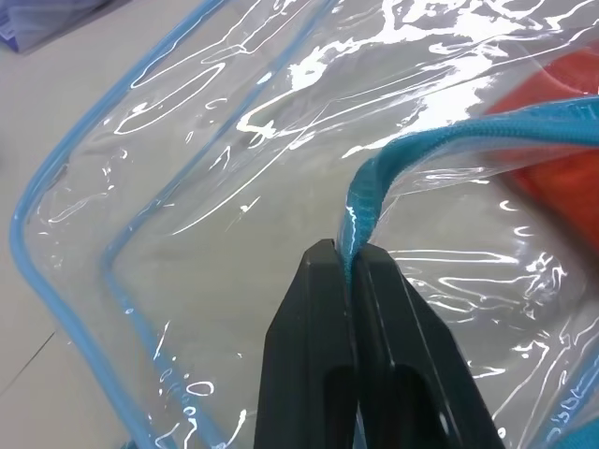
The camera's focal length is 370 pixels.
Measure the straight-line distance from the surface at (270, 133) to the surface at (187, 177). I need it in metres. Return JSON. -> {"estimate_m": 0.053}
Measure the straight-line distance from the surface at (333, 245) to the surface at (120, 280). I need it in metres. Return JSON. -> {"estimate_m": 0.134}
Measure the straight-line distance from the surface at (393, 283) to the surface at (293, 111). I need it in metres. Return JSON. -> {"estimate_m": 0.164}
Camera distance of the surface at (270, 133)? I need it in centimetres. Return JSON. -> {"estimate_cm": 20.9}
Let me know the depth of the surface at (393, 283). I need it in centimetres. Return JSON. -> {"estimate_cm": 7.1}
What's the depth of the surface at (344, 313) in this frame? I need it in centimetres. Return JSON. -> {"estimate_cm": 6.5}
